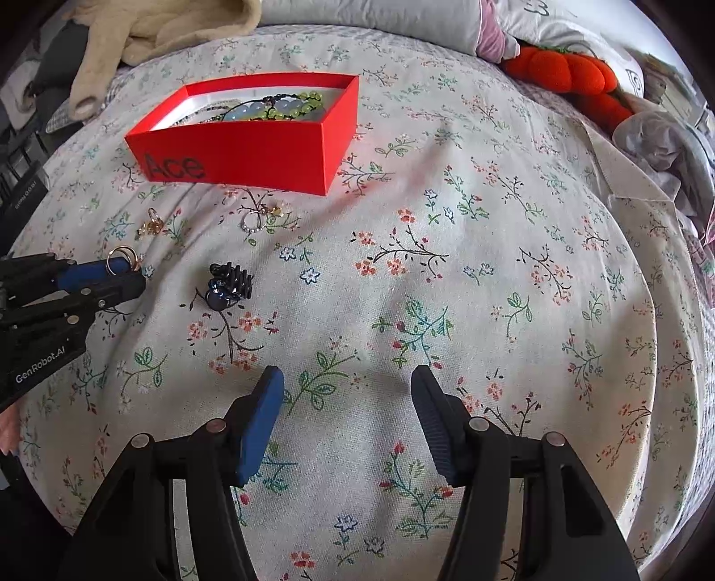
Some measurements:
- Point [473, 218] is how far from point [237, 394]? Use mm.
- Close to 187mm.
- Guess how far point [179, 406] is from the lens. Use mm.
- It's about 105mm away.
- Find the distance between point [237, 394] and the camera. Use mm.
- About 114mm.
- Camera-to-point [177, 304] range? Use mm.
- 131mm.
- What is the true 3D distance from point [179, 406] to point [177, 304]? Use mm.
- My estimate is 57mm.
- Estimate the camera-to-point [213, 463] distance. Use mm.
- Maybe 58mm.
